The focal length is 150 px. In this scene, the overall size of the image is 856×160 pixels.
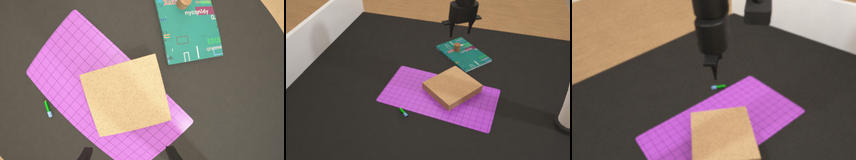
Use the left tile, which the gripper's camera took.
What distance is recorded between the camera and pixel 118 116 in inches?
12.50

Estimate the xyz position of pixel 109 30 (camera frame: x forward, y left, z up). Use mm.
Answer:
(326, 75, 114)

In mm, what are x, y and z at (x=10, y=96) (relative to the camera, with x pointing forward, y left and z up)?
(329, 401, -60)

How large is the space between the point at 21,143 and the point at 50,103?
0.722 feet

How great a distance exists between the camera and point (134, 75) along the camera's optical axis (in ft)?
1.01

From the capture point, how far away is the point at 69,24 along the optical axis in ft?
1.04

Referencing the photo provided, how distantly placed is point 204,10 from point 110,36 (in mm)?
244

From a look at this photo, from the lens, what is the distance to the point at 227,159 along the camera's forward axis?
38.8 cm

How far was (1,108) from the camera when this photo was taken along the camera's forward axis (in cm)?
33.1

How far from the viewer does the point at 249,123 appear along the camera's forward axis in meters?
0.38

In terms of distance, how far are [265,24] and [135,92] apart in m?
0.46

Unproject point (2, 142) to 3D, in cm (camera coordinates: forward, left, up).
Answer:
(34.6, 50.5, -25.2)

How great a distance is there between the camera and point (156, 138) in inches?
14.20

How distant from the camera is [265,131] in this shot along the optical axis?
38.9 centimetres

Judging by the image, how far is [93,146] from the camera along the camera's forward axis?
14.07 inches
